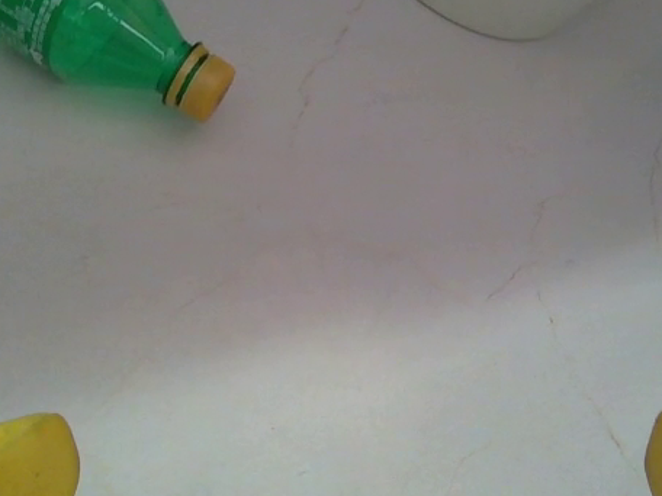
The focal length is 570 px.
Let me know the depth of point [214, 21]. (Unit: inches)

About 12.2 in

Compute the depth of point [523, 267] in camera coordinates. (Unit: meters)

About 0.336 m

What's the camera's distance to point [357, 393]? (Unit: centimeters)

About 27.0 cm

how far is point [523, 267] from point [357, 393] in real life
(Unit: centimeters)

About 13.4 cm

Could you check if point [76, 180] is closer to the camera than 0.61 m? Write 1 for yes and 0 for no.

1

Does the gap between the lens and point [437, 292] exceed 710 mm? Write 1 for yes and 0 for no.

0

